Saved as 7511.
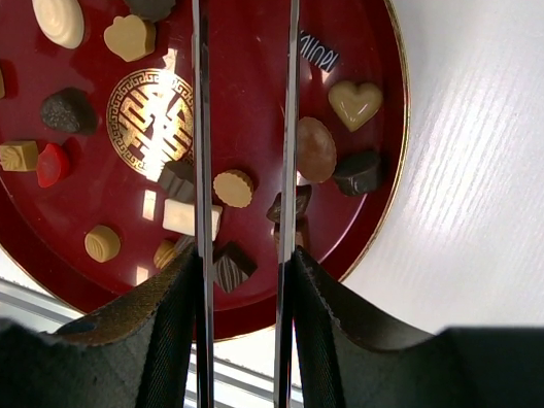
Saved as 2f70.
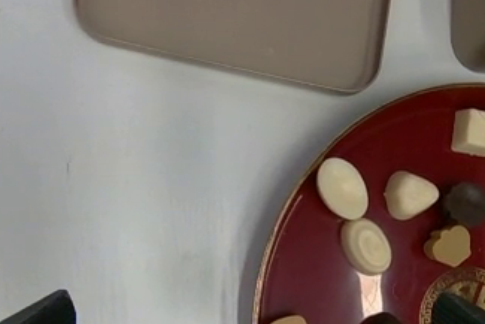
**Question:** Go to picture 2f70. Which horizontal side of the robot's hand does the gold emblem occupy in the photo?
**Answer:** right

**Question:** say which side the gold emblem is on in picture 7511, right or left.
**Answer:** left

